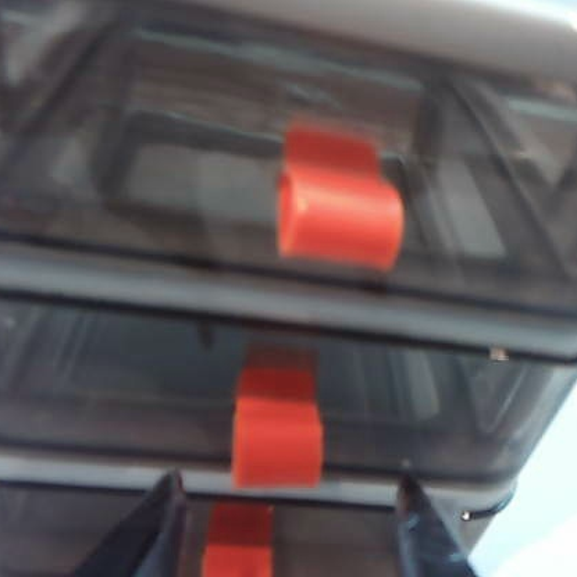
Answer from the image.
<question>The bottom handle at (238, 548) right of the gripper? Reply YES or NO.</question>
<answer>NO</answer>
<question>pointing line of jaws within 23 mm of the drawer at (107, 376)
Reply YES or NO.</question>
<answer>NO</answer>
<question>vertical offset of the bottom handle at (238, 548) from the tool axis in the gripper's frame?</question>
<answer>down: 54 mm</answer>
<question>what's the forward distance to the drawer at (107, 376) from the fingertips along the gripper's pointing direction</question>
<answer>around 30 mm</answer>
